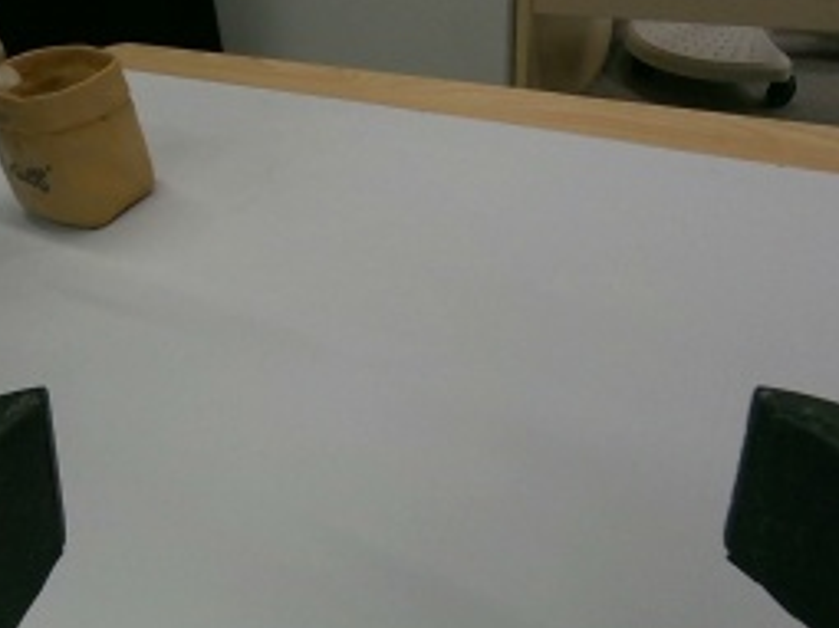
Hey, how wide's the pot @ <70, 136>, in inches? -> Around 3.0 inches, I'd say.
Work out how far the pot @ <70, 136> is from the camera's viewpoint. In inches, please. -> About 14.2 inches from the camera.
